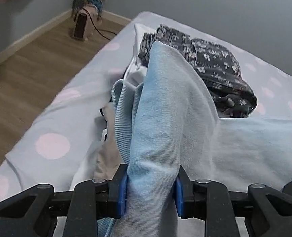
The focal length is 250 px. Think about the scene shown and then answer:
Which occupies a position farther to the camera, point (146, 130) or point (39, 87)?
point (39, 87)

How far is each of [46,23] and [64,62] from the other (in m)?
0.409

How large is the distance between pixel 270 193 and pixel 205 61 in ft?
1.504

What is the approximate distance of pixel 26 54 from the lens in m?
1.412

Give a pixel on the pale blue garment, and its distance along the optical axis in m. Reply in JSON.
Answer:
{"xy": [168, 101], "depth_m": 0.146}

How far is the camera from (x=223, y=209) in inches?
3.11

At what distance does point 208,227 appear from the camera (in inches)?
2.71

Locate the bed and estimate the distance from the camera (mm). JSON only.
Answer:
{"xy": [50, 145], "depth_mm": 491}

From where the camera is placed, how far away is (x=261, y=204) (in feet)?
0.261

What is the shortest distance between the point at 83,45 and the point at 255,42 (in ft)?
4.318

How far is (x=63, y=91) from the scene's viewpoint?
0.621 meters

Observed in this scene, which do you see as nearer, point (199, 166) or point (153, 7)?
point (199, 166)

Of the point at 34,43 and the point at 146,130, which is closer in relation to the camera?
the point at 146,130

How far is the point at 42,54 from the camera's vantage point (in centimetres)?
146.4

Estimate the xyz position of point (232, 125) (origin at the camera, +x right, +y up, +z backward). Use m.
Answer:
(0.069, -0.006, -0.191)

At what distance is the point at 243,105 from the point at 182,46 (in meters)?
0.188

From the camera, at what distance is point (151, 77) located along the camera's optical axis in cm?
15.5

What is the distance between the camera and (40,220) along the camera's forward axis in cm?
7.5

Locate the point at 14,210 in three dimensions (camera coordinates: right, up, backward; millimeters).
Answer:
(-49, -35, -80)
